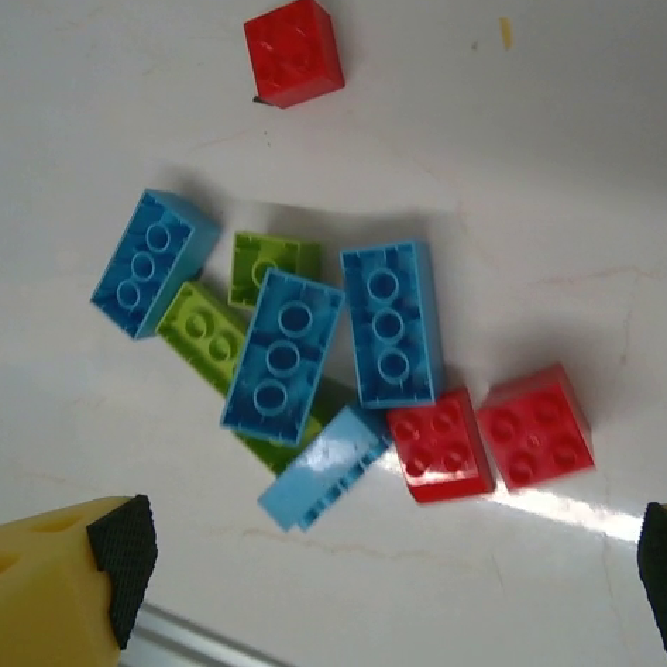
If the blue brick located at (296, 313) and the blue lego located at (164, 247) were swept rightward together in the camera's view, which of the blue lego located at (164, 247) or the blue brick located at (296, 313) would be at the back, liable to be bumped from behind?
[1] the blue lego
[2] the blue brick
1
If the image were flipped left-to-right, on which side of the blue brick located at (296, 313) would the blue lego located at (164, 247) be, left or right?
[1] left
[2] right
2
